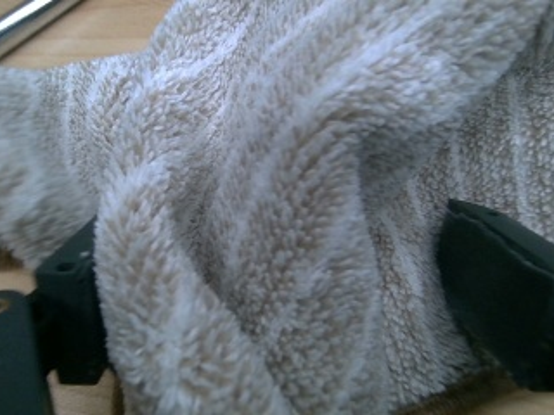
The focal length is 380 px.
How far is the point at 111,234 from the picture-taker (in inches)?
2.73

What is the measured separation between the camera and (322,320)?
0.234ft

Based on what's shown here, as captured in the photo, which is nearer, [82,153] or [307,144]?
[307,144]

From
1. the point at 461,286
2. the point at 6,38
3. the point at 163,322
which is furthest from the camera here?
the point at 6,38

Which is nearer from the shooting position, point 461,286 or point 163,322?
point 163,322

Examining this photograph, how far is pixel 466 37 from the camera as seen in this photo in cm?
7.2

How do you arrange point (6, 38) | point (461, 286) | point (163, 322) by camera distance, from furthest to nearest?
1. point (6, 38)
2. point (461, 286)
3. point (163, 322)

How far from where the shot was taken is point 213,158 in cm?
8.4

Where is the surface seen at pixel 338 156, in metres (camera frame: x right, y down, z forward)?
(0.012, -0.010, 0.073)

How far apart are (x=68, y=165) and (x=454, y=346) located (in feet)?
0.348

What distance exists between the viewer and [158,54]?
0.095 m

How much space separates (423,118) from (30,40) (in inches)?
5.98

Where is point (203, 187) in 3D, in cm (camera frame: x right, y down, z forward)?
(-1.6, -0.4, 8.3)

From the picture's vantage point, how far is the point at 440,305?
0.288 feet

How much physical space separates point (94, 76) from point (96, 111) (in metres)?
0.011

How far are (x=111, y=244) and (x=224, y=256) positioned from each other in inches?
0.86

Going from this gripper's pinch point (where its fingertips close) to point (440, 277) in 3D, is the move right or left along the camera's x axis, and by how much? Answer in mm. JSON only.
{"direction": "right", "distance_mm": 34}

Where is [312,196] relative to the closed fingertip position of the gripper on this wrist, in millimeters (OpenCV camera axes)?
(2, -9, -40)

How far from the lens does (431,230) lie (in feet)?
0.303

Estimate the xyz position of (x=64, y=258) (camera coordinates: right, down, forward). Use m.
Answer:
(-0.040, 0.010, 0.068)

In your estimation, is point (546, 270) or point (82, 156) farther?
point (82, 156)

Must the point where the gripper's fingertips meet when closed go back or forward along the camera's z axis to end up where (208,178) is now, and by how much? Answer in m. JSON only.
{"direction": "back", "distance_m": 0.029}

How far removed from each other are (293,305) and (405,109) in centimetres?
4.2

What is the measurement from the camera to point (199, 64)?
0.092m

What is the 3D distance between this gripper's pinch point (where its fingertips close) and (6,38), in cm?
13.5

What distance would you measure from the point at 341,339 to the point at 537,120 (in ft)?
0.231

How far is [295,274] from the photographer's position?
71 millimetres
